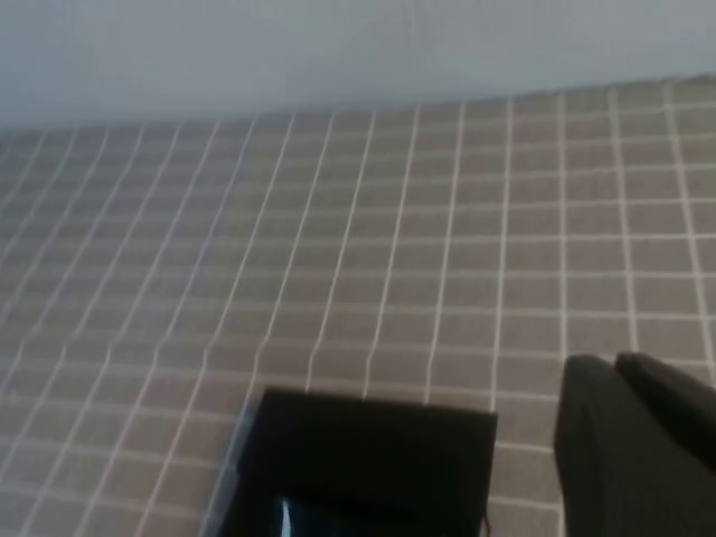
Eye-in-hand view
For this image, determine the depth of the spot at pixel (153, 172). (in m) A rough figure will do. Approx. 0.77 m.
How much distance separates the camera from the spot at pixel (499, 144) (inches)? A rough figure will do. Approx. 26 in.
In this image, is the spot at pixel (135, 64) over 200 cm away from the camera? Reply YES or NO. NO.
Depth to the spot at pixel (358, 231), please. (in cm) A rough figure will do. Approx. 63 cm.
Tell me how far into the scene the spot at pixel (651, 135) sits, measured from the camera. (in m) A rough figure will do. Approx. 0.62 m.
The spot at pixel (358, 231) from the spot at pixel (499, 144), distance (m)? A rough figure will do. Approx. 0.17 m.
